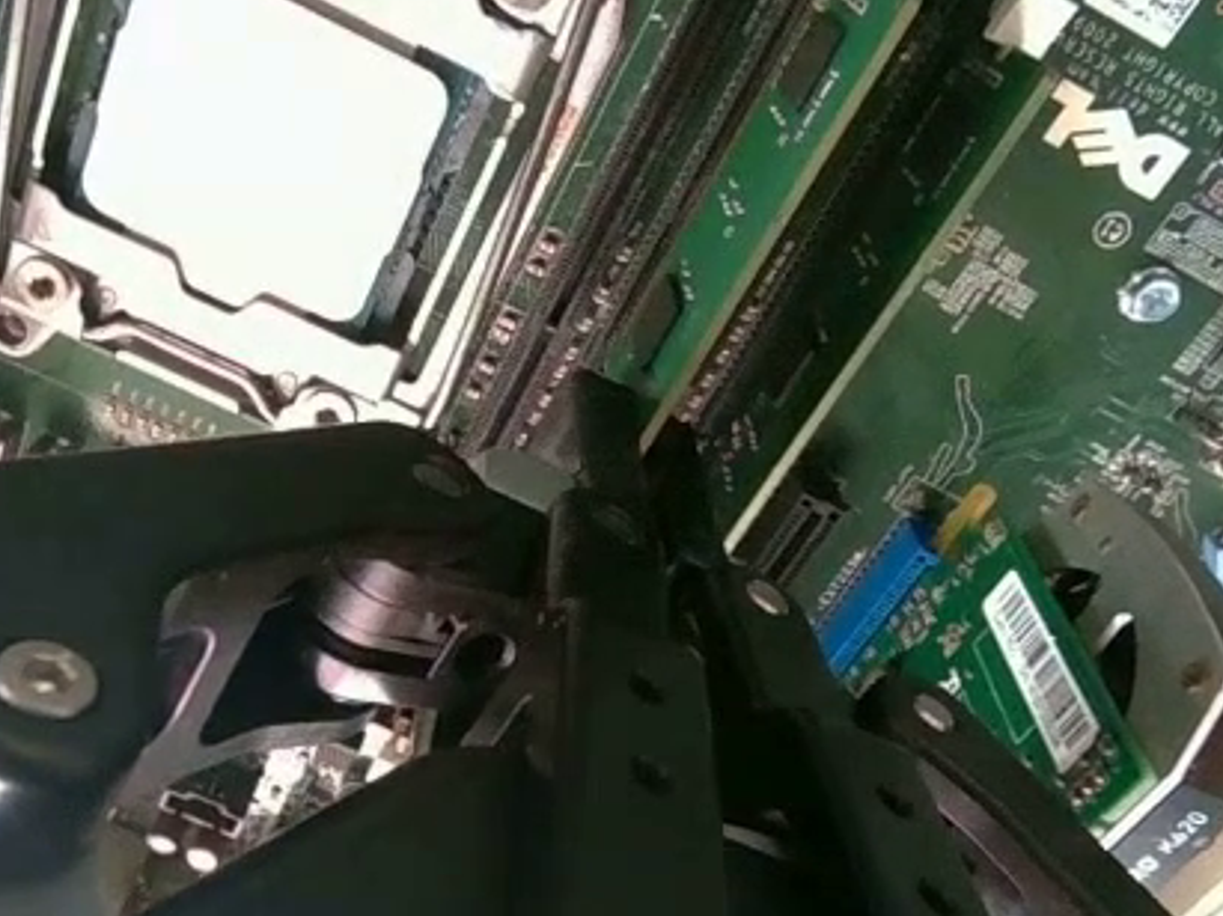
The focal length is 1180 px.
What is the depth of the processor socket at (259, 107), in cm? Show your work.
Real size ≈ 7.5 cm
Edges: (29, 67), (563, 160)
Size in pixels = √((563 - 29)² + (160 - 67)²) = 542 px
Depth = focal length · real size / size in pixels = 1180 · 7.5 / 542 = 16.3 cm
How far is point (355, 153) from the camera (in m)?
0.160
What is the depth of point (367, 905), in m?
0.074
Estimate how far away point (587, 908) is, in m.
0.071
